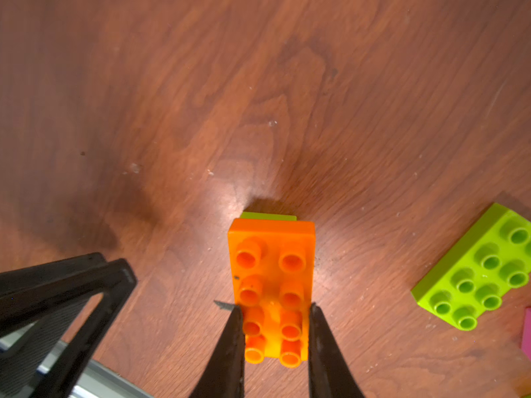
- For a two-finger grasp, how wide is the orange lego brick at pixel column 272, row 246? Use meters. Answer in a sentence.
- The orange lego brick at pixel column 272, row 246 is roughly 0.031 meters across.
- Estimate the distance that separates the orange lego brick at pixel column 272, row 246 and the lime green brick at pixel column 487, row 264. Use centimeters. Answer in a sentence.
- Measured point to point, the orange lego brick at pixel column 272, row 246 and the lime green brick at pixel column 487, row 264 are 11.2 centimeters apart.
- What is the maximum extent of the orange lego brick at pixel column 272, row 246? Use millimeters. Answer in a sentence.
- The estimated length of the orange lego brick at pixel column 272, row 246 is 59 millimeters.
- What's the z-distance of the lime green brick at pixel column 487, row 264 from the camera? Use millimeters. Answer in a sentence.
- The lime green brick at pixel column 487, row 264 appears at a camera distance of 113 millimeters.
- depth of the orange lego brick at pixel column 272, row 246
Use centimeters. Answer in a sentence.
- The estimated depth of the orange lego brick at pixel column 272, row 246 from the camera is 8.5 centimeters.
